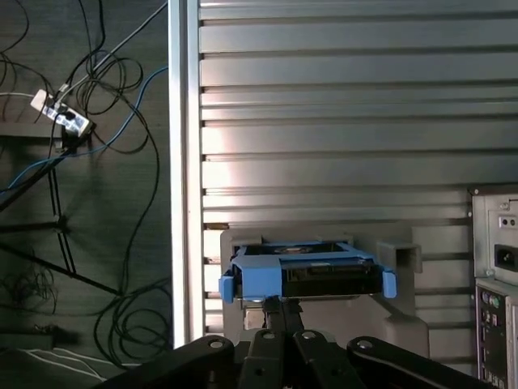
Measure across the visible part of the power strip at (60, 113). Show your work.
Physical size ≈ 22.8 cm
Opposite edges: (35, 96), (85, 130)
Apparent size = √((85 - 35)² + (130 - 96)²) = 60 px
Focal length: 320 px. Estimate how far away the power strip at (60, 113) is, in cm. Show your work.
Depth = focal length × physical size / apparent size = 320 × 22.8 / 60 = 121.6 cm
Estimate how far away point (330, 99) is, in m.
0.371
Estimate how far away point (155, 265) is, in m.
1.212
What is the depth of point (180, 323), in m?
0.369
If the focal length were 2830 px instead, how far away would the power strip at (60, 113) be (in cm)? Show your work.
Depth = focal length × physical size / apparent size = 2830 × 22.8 / 60 = 1075.4 cm
